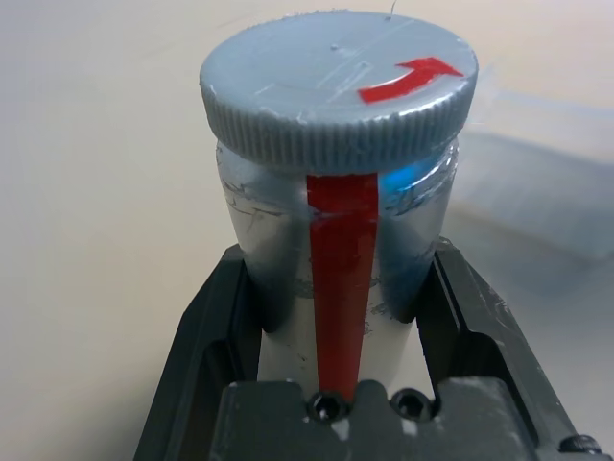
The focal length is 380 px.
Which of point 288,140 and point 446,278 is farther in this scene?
point 446,278

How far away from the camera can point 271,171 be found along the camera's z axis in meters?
0.067

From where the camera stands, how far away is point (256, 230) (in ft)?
0.255

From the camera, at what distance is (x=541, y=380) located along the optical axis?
66 mm

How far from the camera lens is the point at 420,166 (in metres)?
0.068

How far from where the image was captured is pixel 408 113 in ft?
0.188

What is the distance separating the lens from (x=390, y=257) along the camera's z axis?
79 millimetres

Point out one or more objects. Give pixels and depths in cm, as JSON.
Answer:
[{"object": "bottle", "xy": [341, 145], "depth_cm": 5.9}]

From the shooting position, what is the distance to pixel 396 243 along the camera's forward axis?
3.03 inches

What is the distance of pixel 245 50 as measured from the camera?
0.074 m

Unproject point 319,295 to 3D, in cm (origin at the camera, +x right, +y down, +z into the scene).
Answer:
(0.3, 1.4, 8.2)

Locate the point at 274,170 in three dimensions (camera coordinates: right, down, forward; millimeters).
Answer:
(-6, -11, 65)

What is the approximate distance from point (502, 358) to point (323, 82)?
0.060 meters

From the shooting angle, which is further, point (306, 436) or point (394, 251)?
point (394, 251)

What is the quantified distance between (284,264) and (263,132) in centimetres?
3.0

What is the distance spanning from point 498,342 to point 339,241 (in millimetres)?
37

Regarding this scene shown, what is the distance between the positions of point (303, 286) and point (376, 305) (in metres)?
0.019
